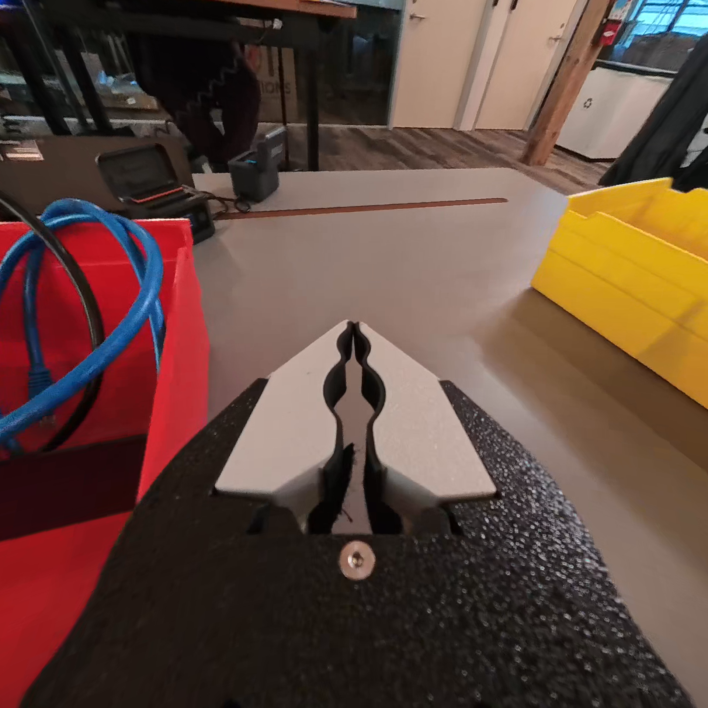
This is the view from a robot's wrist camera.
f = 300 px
> distance camera the spot at (184, 47)
117.7 centimeters.
> distance camera the spot at (392, 374)
9.8 centimeters.
> distance camera the spot at (438, 258)
39.7 centimeters.
> distance camera the spot at (87, 283)
15.2 centimeters.
> distance camera the spot at (561, 250)
31.7 centimeters.
